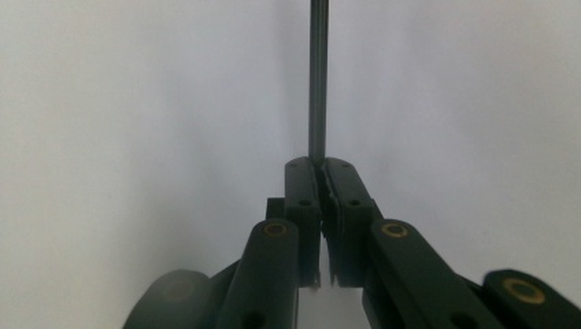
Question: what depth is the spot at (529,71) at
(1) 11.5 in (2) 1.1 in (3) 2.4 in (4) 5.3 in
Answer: 4

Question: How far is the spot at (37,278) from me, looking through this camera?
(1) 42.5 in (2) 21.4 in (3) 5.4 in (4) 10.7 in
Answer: 3

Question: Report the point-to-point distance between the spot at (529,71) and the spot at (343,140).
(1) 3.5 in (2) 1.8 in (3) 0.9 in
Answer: 1

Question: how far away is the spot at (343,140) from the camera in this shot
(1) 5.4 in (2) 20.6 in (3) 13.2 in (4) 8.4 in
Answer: 1

